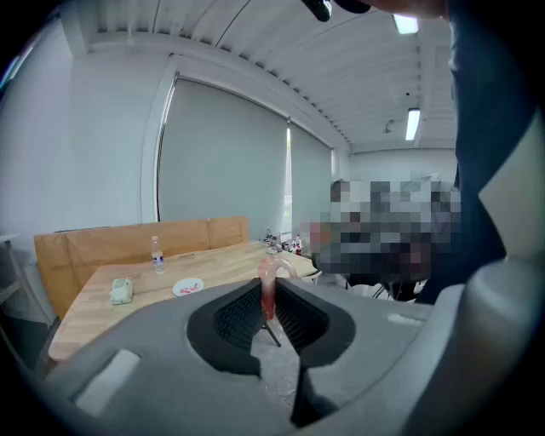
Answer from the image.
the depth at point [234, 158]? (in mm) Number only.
1448
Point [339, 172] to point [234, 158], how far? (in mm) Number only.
3021
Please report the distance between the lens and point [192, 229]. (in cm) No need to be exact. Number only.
99
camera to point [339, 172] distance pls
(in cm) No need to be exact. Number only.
327
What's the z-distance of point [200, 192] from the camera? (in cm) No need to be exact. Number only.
122
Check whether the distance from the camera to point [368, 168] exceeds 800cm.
No.
